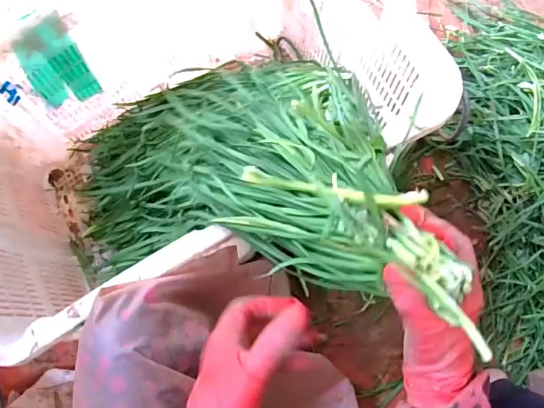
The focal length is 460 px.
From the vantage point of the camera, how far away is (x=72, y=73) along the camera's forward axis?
0.74 metres

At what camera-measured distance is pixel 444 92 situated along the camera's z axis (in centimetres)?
50.3

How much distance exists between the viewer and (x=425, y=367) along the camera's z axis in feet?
1.05

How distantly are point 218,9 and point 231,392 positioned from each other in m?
0.71

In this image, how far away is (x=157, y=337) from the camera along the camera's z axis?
1.276 ft

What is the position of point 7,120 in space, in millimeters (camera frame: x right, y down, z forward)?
(-489, -173, 734)

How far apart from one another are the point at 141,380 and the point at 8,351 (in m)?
0.20

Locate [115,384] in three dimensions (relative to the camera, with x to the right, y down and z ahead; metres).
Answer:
(-0.145, 0.155, 0.370)

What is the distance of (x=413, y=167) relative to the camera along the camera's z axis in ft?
2.73

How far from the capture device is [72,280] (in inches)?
30.28

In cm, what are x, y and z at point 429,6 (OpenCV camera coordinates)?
(33.7, -46.4, 93.1)

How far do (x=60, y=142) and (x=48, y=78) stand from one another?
17.6 centimetres

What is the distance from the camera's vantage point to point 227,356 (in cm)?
30.9

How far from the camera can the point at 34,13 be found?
1.930 feet

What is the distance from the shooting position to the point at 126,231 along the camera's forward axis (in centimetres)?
80.3
